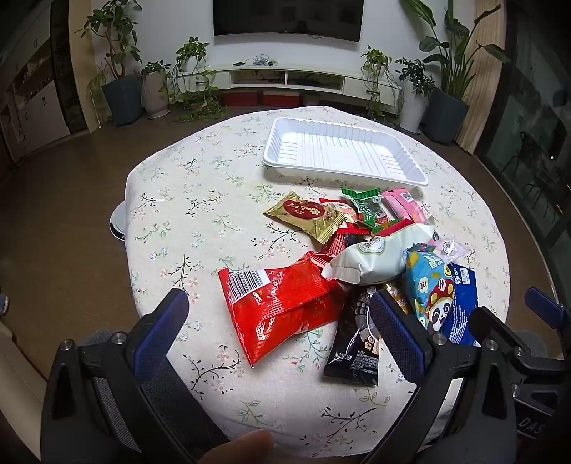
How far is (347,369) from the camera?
16.3 cm

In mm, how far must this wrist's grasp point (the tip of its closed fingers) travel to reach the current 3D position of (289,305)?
52

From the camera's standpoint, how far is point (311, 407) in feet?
0.493

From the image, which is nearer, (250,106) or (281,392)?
(281,392)

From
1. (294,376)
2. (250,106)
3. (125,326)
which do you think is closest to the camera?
(294,376)

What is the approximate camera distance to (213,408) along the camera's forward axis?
0.476 feet

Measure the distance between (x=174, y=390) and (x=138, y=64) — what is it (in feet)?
8.903

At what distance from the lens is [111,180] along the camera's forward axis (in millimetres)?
1254

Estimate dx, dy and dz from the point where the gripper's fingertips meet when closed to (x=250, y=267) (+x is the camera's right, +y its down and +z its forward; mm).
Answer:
(-33, 9, 126)

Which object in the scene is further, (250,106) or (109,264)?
(250,106)

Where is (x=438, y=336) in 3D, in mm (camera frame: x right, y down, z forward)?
(63, 42, 63)

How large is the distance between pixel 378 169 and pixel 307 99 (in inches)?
78.84

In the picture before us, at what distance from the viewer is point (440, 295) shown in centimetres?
17.7

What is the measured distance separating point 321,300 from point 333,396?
9.8 cm

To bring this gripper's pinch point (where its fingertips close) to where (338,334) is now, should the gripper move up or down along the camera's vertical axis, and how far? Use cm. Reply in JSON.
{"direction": "down", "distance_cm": 6.4}

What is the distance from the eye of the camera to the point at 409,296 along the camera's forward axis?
18.5cm

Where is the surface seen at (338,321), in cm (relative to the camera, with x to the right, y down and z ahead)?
(5.9, 9.0, 19.7)

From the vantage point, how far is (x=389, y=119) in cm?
191.9

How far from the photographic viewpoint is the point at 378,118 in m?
1.887

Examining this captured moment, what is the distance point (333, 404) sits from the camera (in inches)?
5.92

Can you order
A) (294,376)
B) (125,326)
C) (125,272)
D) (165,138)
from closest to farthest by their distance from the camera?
(294,376), (125,326), (125,272), (165,138)

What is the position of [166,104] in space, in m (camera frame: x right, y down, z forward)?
(-1.213, -1.363, 1.896)

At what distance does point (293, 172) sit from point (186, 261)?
217 millimetres

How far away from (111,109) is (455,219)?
2694mm

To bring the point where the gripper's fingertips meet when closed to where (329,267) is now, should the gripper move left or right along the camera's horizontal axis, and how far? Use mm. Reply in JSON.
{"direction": "right", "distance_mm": 49}

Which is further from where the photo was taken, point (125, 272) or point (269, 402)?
point (125, 272)

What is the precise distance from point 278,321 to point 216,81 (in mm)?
2345
